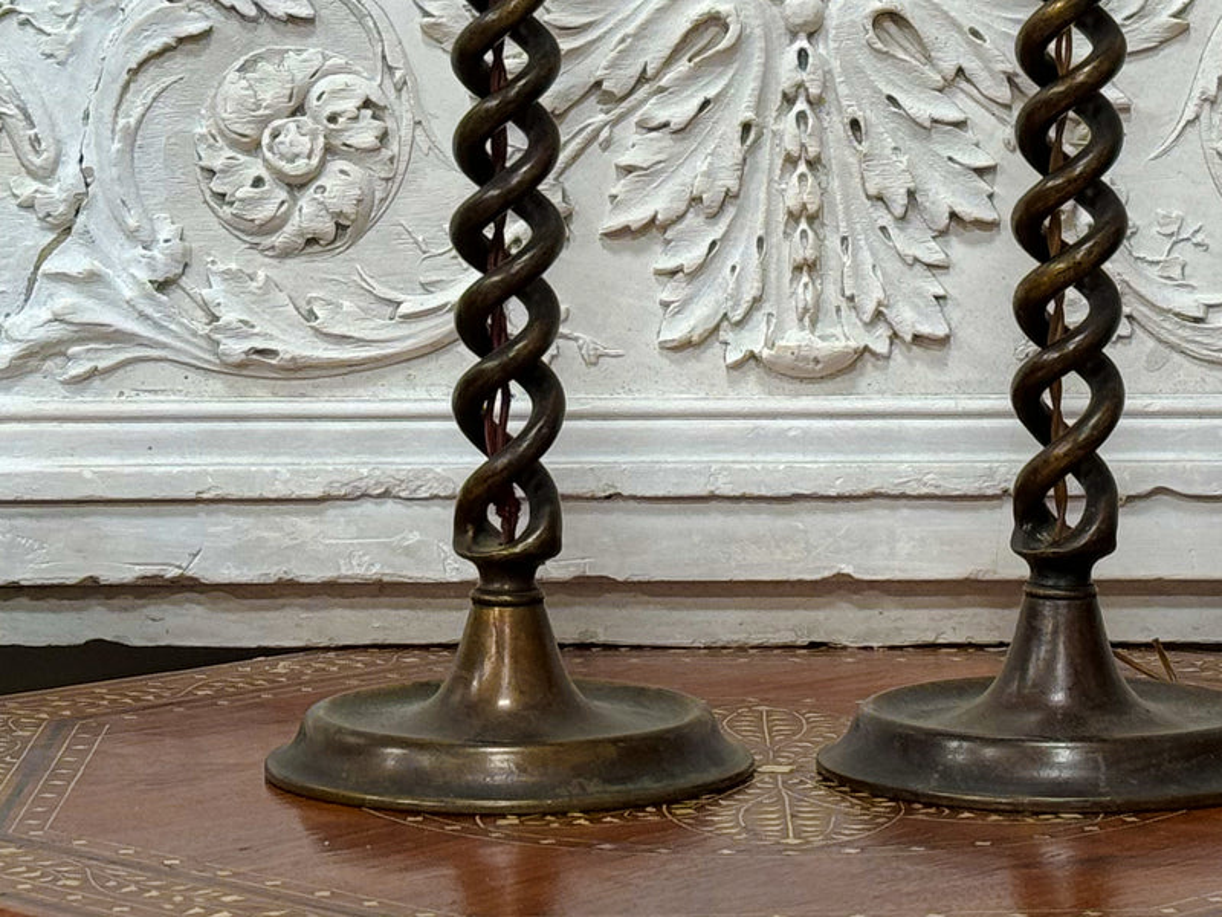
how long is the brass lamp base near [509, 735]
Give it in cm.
around 13.6cm
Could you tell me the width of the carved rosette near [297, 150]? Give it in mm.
It's about 76mm across.
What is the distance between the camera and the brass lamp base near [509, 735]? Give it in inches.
I'd say 31.1in.
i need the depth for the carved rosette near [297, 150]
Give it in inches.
It's roughly 40.6in from the lens.
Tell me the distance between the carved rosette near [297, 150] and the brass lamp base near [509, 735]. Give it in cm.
Close to 32.3cm.
